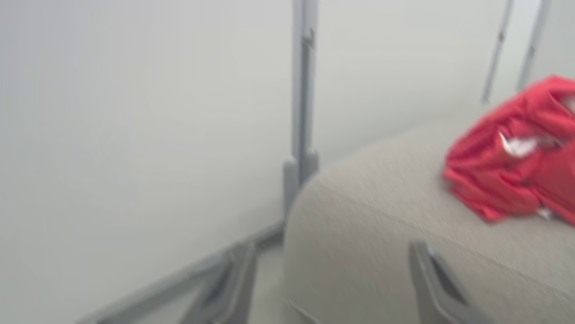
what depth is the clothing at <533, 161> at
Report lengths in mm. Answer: 407mm
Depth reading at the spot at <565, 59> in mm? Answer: 1333mm
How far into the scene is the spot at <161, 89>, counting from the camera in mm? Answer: 660mm
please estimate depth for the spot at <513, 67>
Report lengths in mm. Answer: 1490mm
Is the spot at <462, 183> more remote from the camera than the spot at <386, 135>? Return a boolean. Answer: False
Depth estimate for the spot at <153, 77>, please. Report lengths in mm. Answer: 646mm
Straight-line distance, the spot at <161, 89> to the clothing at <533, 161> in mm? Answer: 550mm
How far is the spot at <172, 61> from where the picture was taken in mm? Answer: 662mm
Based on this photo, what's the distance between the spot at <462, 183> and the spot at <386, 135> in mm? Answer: 740mm
